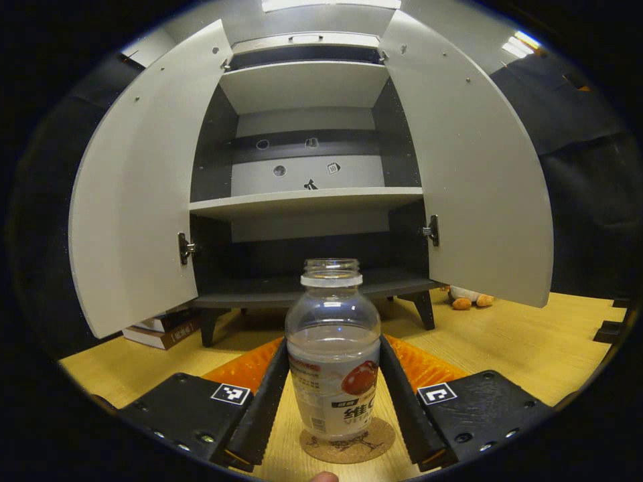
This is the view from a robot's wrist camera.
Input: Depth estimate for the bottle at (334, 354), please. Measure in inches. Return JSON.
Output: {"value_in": 4}
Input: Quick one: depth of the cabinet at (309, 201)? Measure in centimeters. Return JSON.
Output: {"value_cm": 39}
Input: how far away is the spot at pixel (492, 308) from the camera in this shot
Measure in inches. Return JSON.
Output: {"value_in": 17}
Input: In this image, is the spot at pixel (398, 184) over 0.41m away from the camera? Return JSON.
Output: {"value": true}
